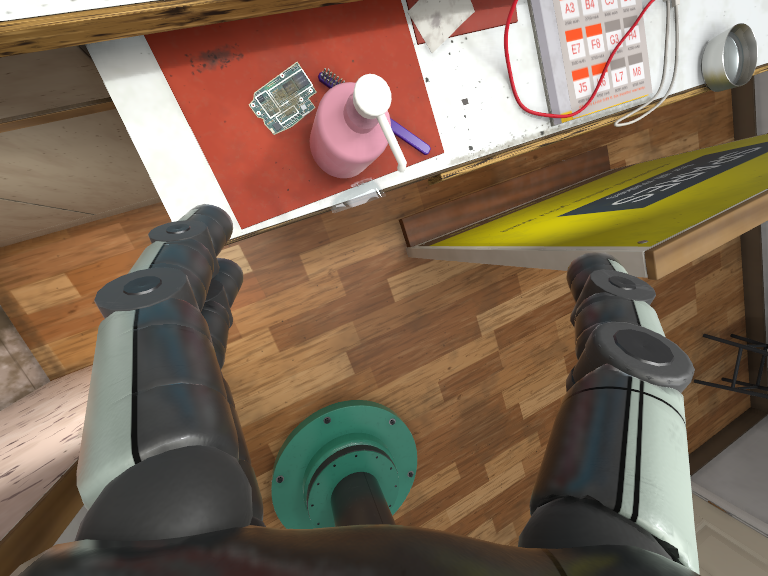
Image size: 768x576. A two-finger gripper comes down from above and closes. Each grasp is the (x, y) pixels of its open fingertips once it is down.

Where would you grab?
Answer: [[343, 149], [397, 92]]

